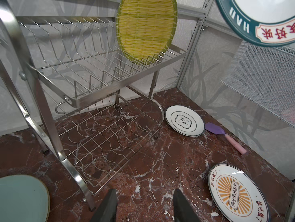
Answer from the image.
Relative to the gripper, is the celadon plate near (x=0, y=208) on the left?
Yes.
Forward distance along the approach axis, fingertips to the yellow ribbed plate near (x=146, y=27)?
35.2 cm.
Give me the in-plane correction for aiming the gripper at the yellow ribbed plate near (x=146, y=27).
Right 0.3 cm, then up 13.1 cm.
How far do you have to raise or lower the gripper, in its own frame, to point straight at the celadon plate near (x=0, y=208)?
Down 22.4 cm.
